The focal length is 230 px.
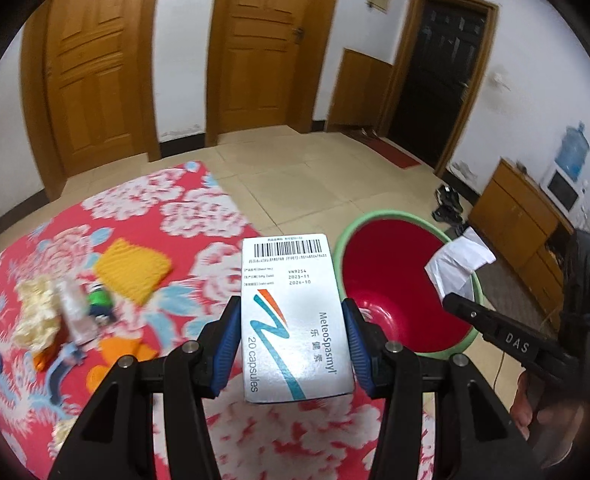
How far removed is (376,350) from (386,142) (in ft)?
8.75

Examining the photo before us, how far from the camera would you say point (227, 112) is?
1.68 metres

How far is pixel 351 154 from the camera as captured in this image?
1837 mm

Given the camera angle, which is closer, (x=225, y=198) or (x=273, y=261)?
(x=273, y=261)

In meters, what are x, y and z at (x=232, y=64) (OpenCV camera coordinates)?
(-0.484, -1.358, 1.372)

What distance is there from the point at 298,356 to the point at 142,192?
1.097ft

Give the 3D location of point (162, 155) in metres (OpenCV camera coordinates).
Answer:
(-0.957, -0.613, 1.408)

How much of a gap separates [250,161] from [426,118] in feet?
6.18

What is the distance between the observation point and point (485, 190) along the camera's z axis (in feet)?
3.86

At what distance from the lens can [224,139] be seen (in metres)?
1.71

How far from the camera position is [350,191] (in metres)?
1.41

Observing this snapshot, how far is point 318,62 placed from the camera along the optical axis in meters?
1.51

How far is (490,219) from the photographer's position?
1.19m

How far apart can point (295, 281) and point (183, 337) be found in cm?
12.6

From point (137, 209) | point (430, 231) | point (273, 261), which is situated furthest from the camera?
point (430, 231)

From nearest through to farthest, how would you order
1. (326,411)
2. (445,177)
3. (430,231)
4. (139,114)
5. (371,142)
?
(326,411)
(430,231)
(139,114)
(445,177)
(371,142)

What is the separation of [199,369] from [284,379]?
0.04m

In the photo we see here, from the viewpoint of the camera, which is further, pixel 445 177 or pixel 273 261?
pixel 445 177

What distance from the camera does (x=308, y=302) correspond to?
0.359 ft

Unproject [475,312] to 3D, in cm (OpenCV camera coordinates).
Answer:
(14.9, 5.9, 14.2)

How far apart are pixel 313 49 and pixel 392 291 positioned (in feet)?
6.40

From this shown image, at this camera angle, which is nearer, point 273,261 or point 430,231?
point 273,261

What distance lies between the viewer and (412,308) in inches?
17.39
